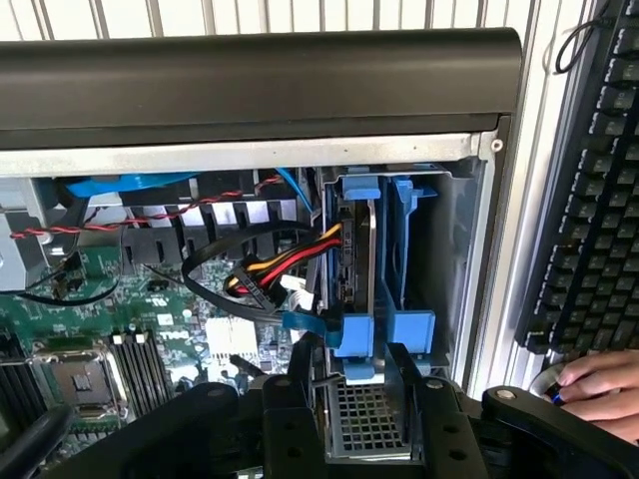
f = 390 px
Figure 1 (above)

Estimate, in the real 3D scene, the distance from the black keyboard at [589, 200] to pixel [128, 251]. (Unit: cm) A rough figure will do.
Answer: 36 cm
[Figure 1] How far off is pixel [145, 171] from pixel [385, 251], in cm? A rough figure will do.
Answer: 14 cm
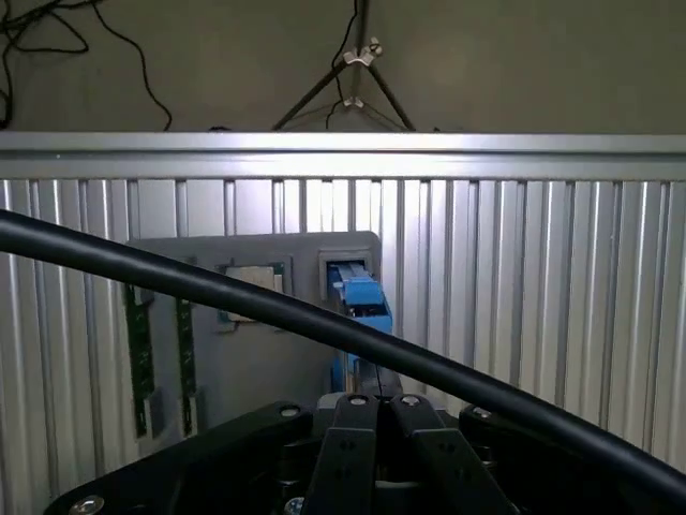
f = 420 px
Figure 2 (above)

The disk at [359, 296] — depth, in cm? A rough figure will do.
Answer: 18 cm
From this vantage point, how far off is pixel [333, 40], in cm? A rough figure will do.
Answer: 116 cm
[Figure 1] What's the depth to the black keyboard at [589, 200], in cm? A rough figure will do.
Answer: 32 cm
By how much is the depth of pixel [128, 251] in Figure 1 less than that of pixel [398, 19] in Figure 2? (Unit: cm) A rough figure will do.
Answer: 92 cm
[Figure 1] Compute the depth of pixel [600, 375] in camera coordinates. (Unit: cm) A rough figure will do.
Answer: 39 cm
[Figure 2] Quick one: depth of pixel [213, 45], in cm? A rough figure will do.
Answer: 116 cm
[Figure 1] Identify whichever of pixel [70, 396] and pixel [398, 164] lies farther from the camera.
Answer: Pixel [70, 396]
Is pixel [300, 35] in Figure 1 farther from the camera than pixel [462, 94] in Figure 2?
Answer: No
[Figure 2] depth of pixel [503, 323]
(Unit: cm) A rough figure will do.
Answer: 36 cm
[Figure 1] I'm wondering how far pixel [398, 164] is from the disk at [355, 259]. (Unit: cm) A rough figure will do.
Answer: 5 cm
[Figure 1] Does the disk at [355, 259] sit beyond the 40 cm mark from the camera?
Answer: No
